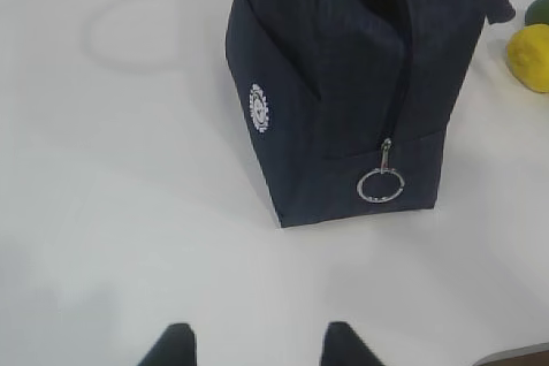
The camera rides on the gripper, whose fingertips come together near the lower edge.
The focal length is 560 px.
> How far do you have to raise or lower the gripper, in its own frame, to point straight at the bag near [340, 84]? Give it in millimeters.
Shift 26mm up.
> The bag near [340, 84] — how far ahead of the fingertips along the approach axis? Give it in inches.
Approx. 8.8in.
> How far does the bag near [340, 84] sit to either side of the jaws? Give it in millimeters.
48mm right, more or less.
